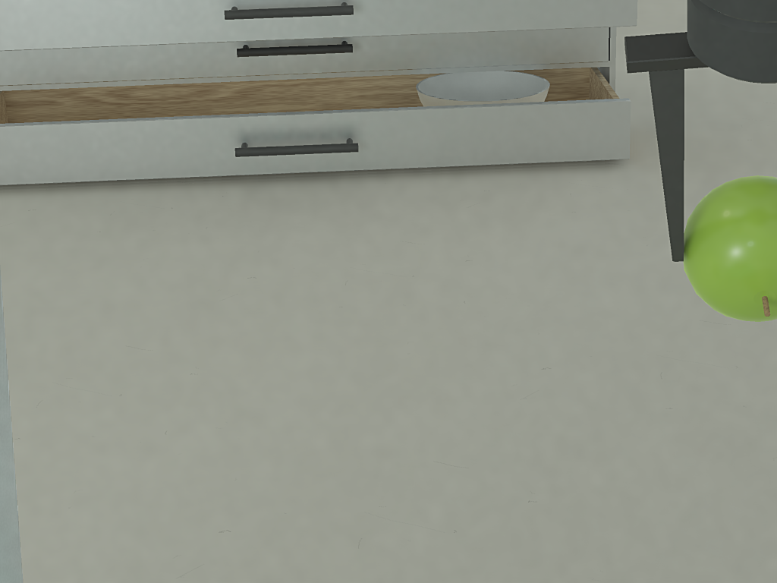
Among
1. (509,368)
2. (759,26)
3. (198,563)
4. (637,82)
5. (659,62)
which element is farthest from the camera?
(637,82)

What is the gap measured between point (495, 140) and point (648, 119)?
0.324 meters

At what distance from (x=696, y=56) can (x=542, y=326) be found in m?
0.903

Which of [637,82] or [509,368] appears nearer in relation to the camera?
[509,368]

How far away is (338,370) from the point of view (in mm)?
1458

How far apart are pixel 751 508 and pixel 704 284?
509mm

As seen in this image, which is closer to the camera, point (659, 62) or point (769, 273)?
point (659, 62)

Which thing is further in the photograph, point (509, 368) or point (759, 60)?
point (509, 368)

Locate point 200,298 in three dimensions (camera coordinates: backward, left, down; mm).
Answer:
(-1641, 188, 7)

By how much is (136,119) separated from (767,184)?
53.55 inches

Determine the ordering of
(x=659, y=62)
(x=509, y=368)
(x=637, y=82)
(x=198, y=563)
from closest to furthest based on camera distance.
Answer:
1. (x=659, y=62)
2. (x=198, y=563)
3. (x=509, y=368)
4. (x=637, y=82)

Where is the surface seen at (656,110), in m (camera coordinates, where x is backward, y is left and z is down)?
(-0.671, -0.110, -0.074)

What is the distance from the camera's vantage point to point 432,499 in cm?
122.5

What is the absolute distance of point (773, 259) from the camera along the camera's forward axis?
0.709m

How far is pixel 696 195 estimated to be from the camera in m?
1.911

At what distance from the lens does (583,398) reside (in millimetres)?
1386

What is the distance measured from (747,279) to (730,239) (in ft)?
0.063

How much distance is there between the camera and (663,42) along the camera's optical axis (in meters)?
0.658

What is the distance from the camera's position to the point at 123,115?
2244mm

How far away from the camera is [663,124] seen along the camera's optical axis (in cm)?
67.6

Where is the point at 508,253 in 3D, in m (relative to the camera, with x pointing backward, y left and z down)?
(-1.741, -0.128, -0.041)

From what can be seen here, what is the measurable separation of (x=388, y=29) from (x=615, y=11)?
27.0 cm

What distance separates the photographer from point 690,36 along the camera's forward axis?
2.114 feet
